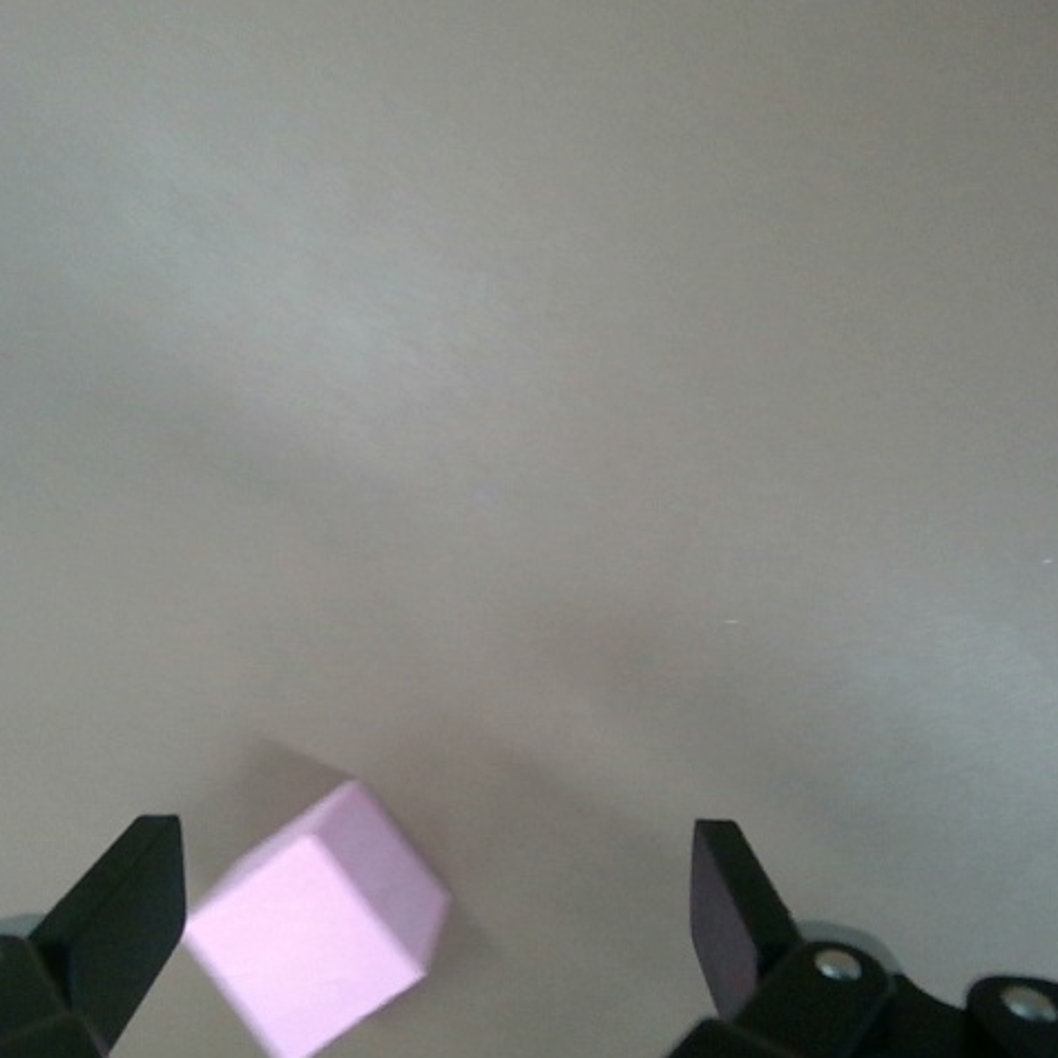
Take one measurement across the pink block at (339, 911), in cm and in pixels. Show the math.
Actual span ≈ 8.4 cm
Edges: (228, 997), (416, 853)
Span in the image = √((416 − 228)² + (997 − 853)²) = 237 px
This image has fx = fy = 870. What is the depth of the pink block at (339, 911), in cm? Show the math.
Distance from the camera = focal length × actual span / span in the image = 870 × 8.4 / 237 = 30.8 cm
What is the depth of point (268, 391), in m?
0.34
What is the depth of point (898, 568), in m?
0.33
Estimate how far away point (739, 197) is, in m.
0.32
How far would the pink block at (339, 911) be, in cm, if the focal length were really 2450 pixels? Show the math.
Distance from the camera = focal length × actual span / span in the image = 2450 × 8.4 / 237 = 86.8 cm
